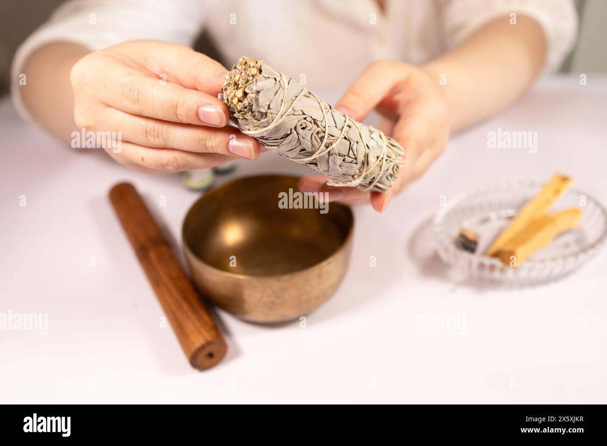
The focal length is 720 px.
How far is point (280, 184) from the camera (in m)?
0.482
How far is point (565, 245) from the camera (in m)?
0.470
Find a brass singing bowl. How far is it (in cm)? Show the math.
Position in the image: (266, 250)
Opposite edges: (182, 232), (347, 266)
Size in the image = √((347 - 182)² + (266 - 232)²) = 168 px
Actual size ≈ 11.0 cm
Depth = focal length × actual size / size in the image = 720 × 11.0 / 168 = 47.1 cm
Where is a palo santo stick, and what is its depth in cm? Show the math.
Position in the image: (533, 210)
Opposite edges: (486, 254), (568, 177)
Size in the image = √((568 - 486)² + (254 - 177)²) = 112 px
Actual size ≈ 7.4 cm
Depth = focal length × actual size / size in the image = 720 × 7.4 / 112 = 47.6 cm
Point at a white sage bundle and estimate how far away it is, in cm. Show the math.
Position in the image: (309, 129)
Opposite edges: (226, 80), (395, 177)
Size in the image = √((395 - 226)² + (177 - 80)²) = 195 px
Actual size ≈ 9.7 cm
Depth = focal length × actual size / size in the image = 720 × 9.7 / 195 = 35.8 cm
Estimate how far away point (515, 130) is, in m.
0.598
